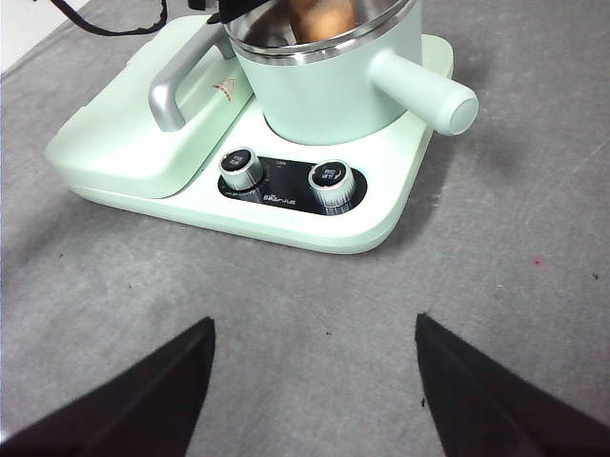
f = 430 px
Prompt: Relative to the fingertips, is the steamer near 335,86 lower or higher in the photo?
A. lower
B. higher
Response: B. higher

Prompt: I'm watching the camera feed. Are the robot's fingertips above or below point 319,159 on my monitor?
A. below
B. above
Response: A. below

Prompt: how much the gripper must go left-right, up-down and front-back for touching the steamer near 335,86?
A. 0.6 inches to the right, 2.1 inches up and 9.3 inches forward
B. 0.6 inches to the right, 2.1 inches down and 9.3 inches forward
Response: A. 0.6 inches to the right, 2.1 inches up and 9.3 inches forward

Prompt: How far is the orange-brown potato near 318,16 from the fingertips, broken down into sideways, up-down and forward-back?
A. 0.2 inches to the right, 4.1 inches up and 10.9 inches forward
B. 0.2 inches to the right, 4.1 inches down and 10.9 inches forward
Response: A. 0.2 inches to the right, 4.1 inches up and 10.9 inches forward

